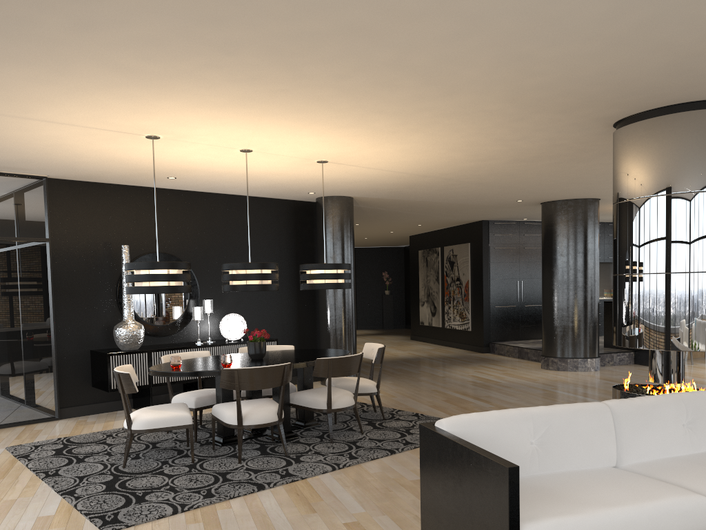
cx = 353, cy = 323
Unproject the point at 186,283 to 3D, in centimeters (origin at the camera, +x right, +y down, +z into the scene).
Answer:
(-216, -52, 790)

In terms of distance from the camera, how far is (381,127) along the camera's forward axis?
4993 millimetres

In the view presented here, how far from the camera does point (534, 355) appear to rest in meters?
11.1

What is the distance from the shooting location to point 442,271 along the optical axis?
46.7ft

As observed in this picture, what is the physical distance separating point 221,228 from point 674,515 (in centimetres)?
682

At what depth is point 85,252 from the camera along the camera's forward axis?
710 cm

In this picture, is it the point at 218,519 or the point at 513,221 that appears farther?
the point at 513,221

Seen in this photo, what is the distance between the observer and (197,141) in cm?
531

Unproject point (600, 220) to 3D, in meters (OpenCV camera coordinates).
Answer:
(5.31, -2.21, 13.09)

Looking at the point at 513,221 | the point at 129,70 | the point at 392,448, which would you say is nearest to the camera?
the point at 129,70

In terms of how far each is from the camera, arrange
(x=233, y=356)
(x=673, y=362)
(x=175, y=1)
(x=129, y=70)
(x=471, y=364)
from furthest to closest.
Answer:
(x=471, y=364) → (x=233, y=356) → (x=673, y=362) → (x=129, y=70) → (x=175, y=1)

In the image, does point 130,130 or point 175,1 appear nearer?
point 175,1

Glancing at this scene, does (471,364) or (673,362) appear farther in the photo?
(471,364)

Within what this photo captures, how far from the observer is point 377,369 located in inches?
414

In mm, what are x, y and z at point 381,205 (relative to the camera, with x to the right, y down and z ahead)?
(461, -1902, 9815)

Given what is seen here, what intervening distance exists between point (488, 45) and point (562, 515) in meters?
2.45

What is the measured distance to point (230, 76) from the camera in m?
3.73

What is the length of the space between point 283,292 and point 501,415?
6224mm

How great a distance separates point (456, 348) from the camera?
536 inches

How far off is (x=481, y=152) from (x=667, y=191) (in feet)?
6.42

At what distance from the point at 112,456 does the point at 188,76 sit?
327 centimetres

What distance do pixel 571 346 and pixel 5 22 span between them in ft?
28.7

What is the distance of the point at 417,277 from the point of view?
15587mm
